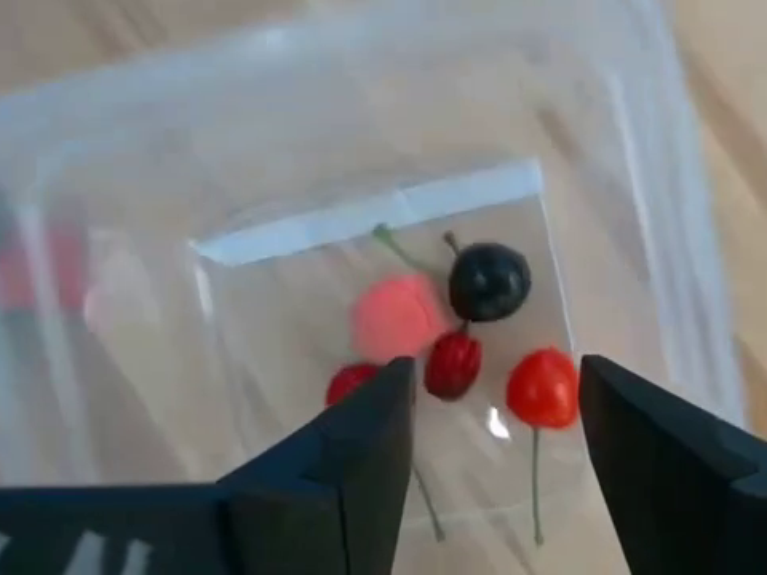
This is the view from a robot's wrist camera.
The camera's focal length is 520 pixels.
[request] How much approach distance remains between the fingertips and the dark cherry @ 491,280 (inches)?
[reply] 2.0 inches
